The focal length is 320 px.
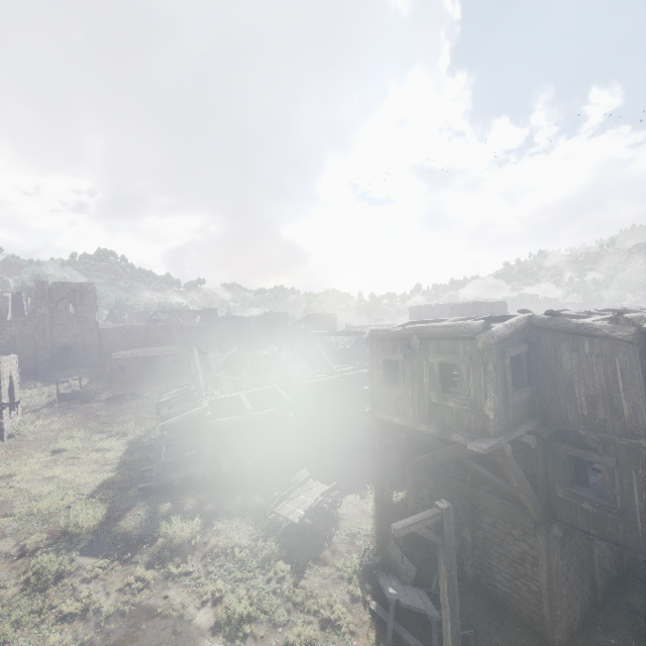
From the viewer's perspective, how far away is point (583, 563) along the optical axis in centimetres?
1019

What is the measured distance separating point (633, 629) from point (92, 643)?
15468mm

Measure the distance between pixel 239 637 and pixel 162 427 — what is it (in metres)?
9.96

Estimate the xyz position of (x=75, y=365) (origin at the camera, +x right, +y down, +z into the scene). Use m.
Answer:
(-31.77, 5.50, 41.41)

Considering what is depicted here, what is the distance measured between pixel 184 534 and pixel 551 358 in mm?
14433

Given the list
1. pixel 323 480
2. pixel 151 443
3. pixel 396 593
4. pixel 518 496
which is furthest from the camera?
pixel 151 443

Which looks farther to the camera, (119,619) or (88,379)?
(88,379)

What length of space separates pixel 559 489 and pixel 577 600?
12.9 ft

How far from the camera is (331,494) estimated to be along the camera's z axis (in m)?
15.0

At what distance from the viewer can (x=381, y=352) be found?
11625 millimetres

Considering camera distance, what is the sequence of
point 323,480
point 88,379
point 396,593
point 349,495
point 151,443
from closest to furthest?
point 396,593
point 349,495
point 323,480
point 151,443
point 88,379

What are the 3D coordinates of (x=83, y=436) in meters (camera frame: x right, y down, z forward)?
(-17.17, 8.14, 23.14)

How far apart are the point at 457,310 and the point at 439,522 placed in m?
39.0

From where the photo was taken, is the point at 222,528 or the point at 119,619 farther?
the point at 222,528

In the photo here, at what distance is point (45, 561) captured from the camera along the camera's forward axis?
36.1 ft

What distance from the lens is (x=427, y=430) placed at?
31.0ft

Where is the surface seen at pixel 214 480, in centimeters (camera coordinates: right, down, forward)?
(-585, 851, 1741)

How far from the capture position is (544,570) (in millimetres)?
9211

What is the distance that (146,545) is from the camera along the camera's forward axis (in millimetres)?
12305

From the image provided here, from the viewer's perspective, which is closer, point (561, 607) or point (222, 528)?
point (561, 607)

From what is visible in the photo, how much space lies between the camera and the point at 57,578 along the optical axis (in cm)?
1079

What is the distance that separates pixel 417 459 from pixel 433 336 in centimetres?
541

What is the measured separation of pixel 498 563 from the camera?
10.4 metres
